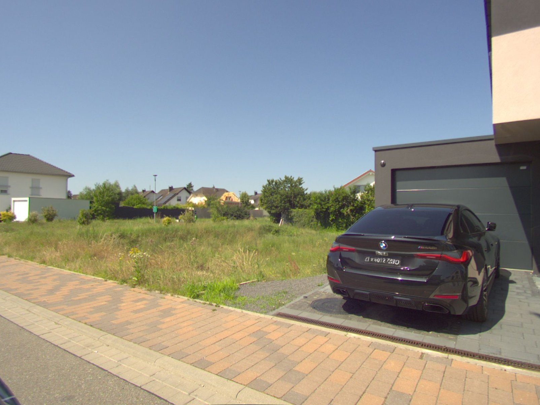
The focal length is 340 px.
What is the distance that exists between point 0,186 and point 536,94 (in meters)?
47.4

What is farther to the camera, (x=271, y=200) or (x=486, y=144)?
(x=271, y=200)

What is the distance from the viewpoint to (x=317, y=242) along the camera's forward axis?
95.0ft

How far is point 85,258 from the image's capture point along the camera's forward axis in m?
8.81

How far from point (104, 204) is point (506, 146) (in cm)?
3693

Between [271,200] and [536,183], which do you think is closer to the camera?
[536,183]

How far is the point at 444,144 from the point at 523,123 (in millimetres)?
2003

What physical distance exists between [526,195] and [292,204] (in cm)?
3957

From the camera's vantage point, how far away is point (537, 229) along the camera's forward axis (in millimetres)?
7239

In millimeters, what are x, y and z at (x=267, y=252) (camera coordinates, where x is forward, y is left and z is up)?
(23082, 171, -3301)

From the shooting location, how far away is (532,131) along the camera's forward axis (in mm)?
6540

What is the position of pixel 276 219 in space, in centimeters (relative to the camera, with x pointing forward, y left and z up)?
(4826, -82, -236)

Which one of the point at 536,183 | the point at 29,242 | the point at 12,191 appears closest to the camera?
the point at 536,183

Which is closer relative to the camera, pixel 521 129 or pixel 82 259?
pixel 521 129

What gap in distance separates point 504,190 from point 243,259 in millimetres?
12722

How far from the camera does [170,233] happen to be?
23.0 m

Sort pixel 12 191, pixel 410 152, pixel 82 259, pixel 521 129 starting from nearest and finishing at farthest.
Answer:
pixel 521 129 < pixel 410 152 < pixel 82 259 < pixel 12 191

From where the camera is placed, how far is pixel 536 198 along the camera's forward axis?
7159 mm

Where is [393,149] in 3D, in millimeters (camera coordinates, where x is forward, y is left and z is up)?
(8575, -3048, 1294)

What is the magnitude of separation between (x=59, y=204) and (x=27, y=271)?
33.6 meters

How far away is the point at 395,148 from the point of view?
27.9ft

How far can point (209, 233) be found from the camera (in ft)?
87.5

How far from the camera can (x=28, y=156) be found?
43223mm
